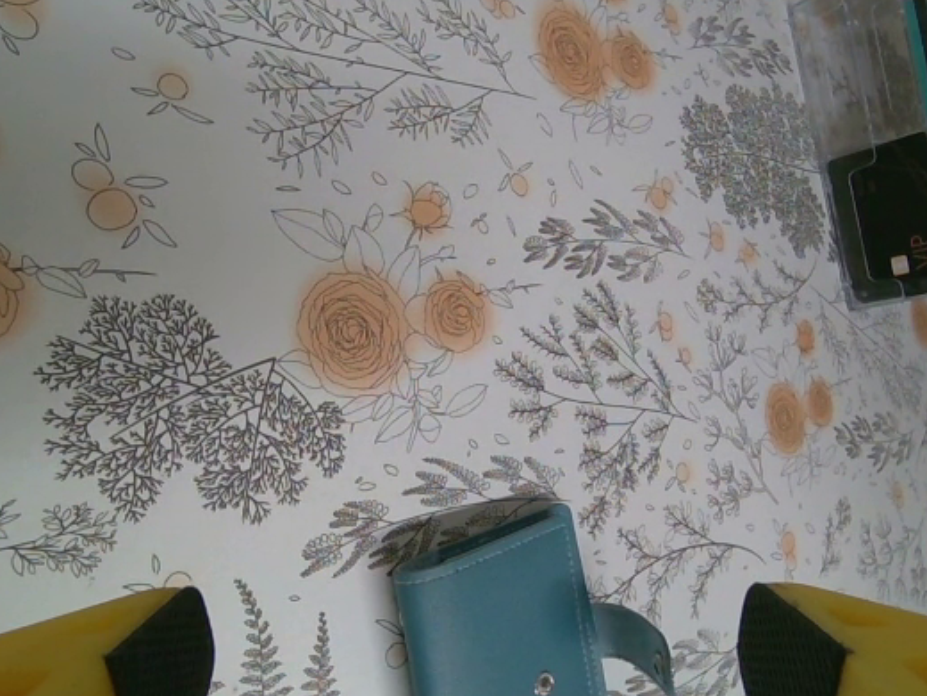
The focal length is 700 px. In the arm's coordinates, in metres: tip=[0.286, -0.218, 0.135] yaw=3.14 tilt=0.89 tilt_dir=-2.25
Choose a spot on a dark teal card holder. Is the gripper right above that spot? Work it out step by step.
Dark teal card holder: at (508, 638)
Spot straight below the gripper: (202, 562)
Error right in the picture ~ 0.095 m
Error up in the picture ~ -0.029 m
Picture right, in the arm's axes = (cos(yaw), sin(yaw)) = (cos(3.14), sin(3.14)) = (-1.000, 0.002)
Picture up, in the arm's axes = (-sin(yaw), cos(yaw)) = (-0.002, -1.000)
Move = error right * picture right + error up * picture up = 0.095 * (-1.000, 0.002) + (-0.029) * (-0.002, -1.000) = (-0.095, 0.029) m
Goal = tip + move = (0.286, -0.218) + (-0.095, 0.029) = (0.191, -0.189) m
Distance to move = sqrt((-0.095)**2 + 0.029**2) = 0.099 m
Lined up (within 0.02 m)? 0.099 >= 0.02, so no
